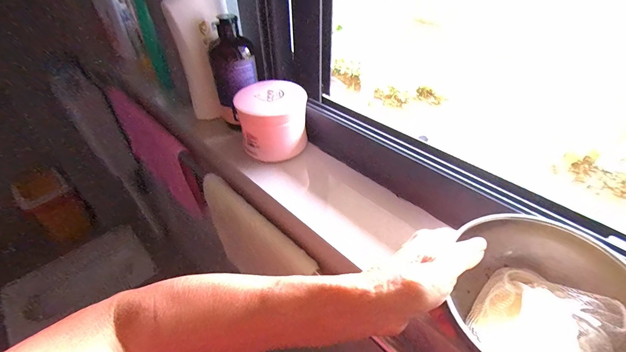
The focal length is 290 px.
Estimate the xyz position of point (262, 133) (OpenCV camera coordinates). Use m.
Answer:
(-0.071, -0.060, 0.416)

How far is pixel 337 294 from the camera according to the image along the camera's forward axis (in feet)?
0.662

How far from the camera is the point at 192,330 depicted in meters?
0.216

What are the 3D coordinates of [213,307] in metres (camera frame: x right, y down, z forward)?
(-0.073, 0.096, 0.215)

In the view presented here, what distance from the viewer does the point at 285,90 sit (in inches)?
16.92

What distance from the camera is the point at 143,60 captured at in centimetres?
84.6

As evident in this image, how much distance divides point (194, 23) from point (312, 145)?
0.276 metres

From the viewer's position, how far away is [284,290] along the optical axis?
214 millimetres

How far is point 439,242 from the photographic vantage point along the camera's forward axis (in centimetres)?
24.2

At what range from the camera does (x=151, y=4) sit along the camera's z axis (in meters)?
0.607

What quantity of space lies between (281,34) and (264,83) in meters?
0.112

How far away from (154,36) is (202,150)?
358 millimetres

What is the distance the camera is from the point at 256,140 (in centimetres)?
42.6

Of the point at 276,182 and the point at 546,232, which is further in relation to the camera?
the point at 276,182

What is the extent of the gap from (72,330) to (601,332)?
1.207 feet

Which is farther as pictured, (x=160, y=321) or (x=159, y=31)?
(x=159, y=31)

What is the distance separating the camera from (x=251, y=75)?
1.498 ft

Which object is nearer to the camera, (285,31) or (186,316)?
(186,316)

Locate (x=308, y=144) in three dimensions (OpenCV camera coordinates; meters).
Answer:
(-0.007, -0.051, 0.482)

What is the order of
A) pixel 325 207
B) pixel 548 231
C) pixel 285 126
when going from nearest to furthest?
1. pixel 548 231
2. pixel 285 126
3. pixel 325 207

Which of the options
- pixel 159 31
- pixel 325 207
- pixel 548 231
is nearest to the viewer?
pixel 548 231

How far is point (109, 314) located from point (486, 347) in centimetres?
26.8

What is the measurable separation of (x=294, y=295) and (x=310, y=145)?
0.306 metres
